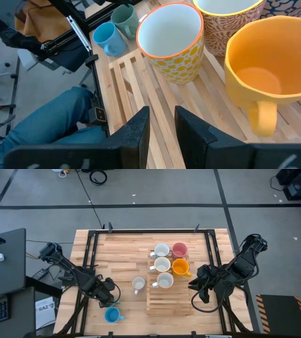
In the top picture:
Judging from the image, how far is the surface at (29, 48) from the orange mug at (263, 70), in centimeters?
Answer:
83.1
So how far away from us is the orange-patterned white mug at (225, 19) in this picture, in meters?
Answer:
0.169
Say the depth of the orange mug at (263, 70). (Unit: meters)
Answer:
0.214
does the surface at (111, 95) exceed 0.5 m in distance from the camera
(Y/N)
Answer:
N
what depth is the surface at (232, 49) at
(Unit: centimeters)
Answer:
17.1
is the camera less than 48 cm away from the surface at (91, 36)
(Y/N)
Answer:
N
